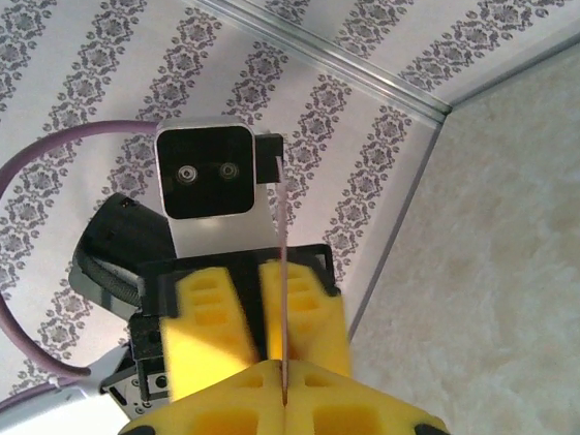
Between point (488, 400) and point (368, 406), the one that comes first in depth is point (368, 406).
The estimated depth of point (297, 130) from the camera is 30 inches.
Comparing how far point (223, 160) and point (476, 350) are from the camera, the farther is point (476, 350).
